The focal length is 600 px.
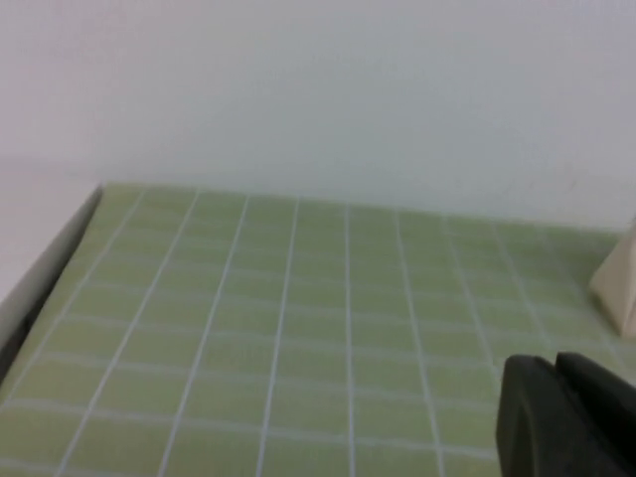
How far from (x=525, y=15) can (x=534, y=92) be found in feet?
0.244

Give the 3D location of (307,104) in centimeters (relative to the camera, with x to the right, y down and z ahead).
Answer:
(-0.6, -13.8, 58.2)

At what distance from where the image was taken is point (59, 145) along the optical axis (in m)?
0.608

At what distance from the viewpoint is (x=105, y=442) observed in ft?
1.054

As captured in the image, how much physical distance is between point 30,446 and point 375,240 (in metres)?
0.344

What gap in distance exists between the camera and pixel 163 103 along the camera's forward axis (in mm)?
583

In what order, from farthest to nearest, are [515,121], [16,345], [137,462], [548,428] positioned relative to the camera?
[515,121]
[16,345]
[137,462]
[548,428]

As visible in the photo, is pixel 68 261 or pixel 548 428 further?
pixel 68 261

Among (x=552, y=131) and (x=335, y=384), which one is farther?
(x=552, y=131)

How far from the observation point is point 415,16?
21.08 inches

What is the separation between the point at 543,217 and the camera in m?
0.651

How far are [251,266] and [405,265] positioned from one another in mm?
137

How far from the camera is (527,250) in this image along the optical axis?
590 millimetres

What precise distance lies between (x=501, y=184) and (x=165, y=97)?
1.152 ft

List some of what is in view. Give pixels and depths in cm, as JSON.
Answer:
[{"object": "pencil case", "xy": [618, 282], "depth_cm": 48.6}, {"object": "green grid mat", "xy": [297, 327], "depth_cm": 43.1}]

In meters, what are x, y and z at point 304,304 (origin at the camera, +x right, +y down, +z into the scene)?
(-0.007, 0.045, 0.458)

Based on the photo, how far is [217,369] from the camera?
38.3 centimetres

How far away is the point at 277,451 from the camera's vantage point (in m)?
0.329
